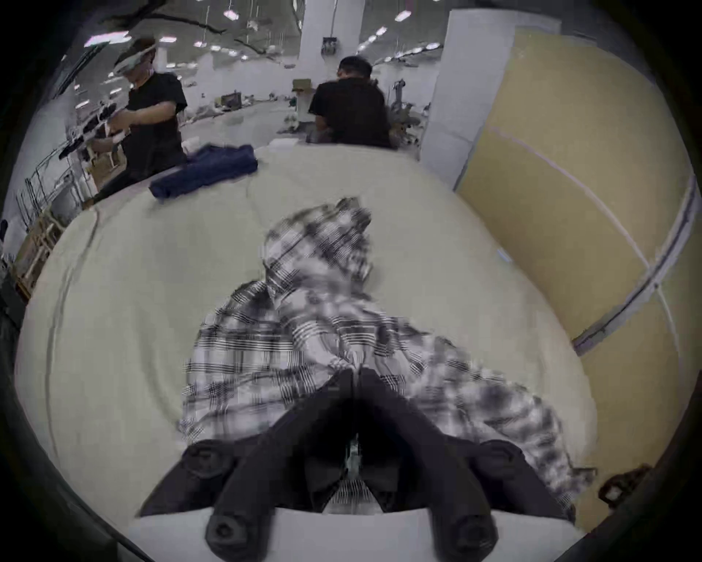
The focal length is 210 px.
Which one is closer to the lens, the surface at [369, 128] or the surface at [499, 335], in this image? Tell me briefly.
The surface at [499, 335] is in front.

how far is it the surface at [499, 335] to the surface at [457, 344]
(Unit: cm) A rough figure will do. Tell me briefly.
I'd say 9 centimeters.

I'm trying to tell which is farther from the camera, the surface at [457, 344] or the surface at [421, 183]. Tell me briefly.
The surface at [421, 183] is more distant.

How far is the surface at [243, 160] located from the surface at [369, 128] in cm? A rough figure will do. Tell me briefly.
It's about 79 centimeters.

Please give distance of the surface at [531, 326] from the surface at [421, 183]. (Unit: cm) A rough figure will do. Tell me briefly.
Straight line: 53 centimeters.

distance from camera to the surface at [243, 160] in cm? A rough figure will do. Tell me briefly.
Looks like 49 centimeters.

